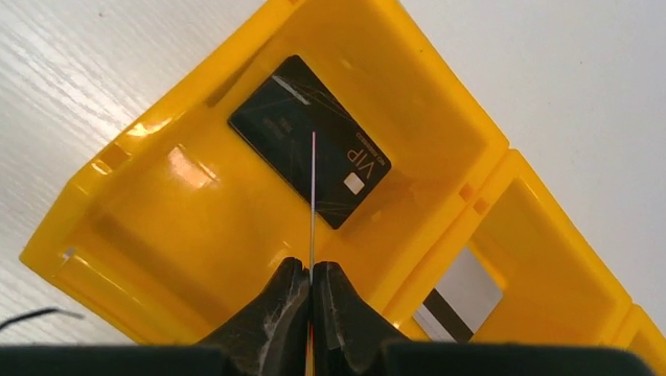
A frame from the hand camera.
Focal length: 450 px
in the picture how much farther away the spot at pixel (454, 163) is than the spot at pixel (342, 291)
A) 113 mm B) 55 mm
A
how far away is the spot at pixel (558, 172) from the camera in this shot
A) 335 mm B) 567 mm C) 1617 mm D) 957 mm
A
how much deeper in the frame is the spot at pixel (440, 41) than the spot at pixel (49, 289)
A) 90 mm B) 50 mm
A
does the spot at pixel (255, 354) sit further than 50 mm away from the lens
A) No B) Yes
B
